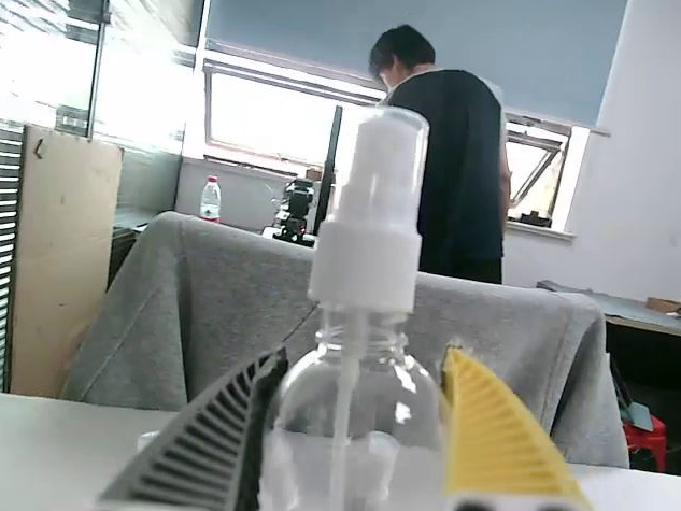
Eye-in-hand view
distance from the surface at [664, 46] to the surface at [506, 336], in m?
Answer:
Roughly 2.50 m in a straight line.
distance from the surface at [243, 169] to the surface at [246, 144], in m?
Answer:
Roughly 0.13 m in a straight line.
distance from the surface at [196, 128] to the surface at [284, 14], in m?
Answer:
Roughly 0.65 m in a straight line.
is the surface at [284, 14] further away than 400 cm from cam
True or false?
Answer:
False
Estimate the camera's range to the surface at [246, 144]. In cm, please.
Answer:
The surface at [246, 144] sits about 235 cm away.
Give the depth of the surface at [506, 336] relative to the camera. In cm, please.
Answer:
About 49 cm.
